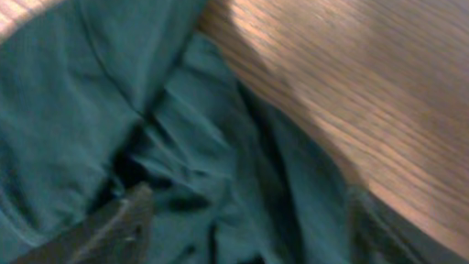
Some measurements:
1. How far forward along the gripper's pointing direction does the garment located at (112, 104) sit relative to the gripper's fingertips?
About 93 millimetres along the axis.
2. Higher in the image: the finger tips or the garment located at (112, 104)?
The garment located at (112, 104) is higher in the image.
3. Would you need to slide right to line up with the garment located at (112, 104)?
no
